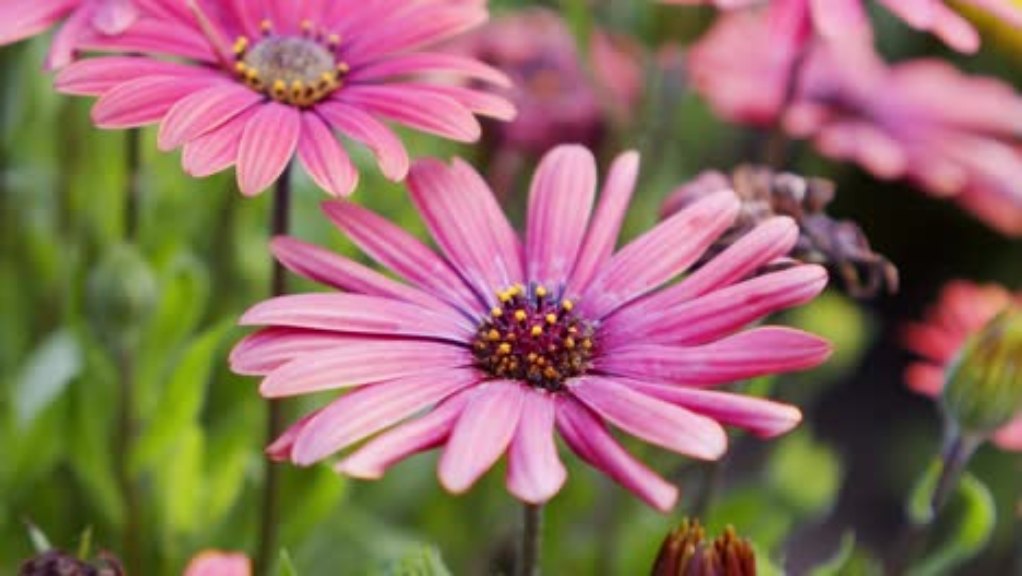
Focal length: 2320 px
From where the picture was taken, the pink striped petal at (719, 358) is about 239mm away.
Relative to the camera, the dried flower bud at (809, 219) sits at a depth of 272mm.
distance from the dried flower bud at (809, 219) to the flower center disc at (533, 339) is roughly 39mm
